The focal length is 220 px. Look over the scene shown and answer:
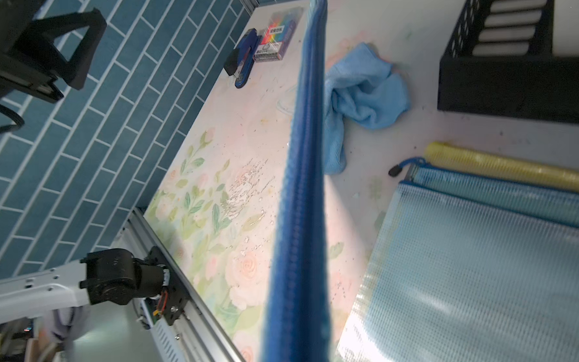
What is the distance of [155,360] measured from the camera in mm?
423

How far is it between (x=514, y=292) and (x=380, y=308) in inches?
5.35

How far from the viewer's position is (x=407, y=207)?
0.30m

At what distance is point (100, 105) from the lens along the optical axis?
56.2 cm

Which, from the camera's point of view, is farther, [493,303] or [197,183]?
[197,183]

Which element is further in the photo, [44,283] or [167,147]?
[167,147]

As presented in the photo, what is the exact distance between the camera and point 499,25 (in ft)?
1.07

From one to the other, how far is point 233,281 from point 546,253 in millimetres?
424

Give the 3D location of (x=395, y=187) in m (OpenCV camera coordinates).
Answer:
(0.156, 0.009, 0.319)

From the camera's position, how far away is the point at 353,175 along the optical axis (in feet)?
1.17

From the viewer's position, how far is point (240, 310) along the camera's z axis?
14.77 inches

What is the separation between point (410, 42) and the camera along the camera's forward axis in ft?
1.29

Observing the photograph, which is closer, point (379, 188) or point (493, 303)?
point (493, 303)

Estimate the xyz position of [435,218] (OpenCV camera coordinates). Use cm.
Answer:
(18.7, 4.5, 27.6)

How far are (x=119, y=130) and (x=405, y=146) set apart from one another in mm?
699

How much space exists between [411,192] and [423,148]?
6.8 cm

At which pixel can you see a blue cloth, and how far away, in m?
(360,93), 0.374 m

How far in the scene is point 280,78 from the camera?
21.28 inches
